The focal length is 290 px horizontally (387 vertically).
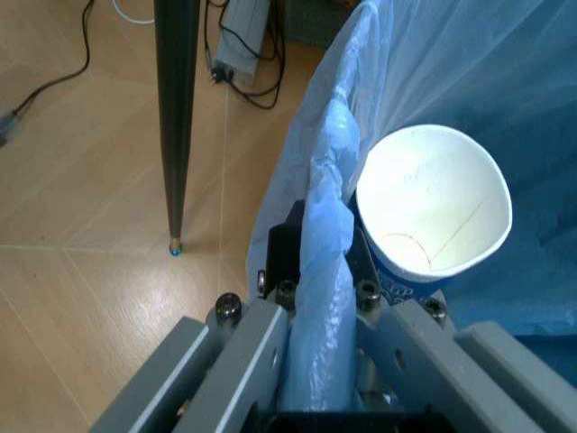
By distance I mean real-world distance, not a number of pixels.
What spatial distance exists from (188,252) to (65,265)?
0.302 meters

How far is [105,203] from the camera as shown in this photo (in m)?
0.789

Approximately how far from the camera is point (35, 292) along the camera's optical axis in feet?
2.314

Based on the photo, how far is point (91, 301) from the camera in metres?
0.728

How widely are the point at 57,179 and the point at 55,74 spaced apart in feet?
0.812

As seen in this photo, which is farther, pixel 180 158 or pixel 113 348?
pixel 113 348

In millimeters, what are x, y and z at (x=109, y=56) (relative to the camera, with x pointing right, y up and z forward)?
(-552, 363, 885)

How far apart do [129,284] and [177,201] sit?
30.7 centimetres

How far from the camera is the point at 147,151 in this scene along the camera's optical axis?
0.849 meters

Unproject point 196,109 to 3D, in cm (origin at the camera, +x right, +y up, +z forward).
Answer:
(-29.2, 24.8, 91.3)

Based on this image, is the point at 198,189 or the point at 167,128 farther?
the point at 198,189

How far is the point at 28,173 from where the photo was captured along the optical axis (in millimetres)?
761

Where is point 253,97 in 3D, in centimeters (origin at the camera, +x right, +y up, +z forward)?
(-11.8, 29.1, 96.9)

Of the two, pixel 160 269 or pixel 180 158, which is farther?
pixel 160 269

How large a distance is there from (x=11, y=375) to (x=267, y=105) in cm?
85.0

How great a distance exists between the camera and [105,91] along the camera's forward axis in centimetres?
85.9

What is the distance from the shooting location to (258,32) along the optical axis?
98.1 centimetres

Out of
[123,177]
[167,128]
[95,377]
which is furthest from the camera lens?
[123,177]

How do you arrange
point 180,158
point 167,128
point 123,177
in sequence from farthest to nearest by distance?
point 123,177
point 180,158
point 167,128

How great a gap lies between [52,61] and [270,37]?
0.670 m

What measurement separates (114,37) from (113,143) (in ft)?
0.905

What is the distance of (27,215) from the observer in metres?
0.738

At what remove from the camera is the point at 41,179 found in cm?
76.5
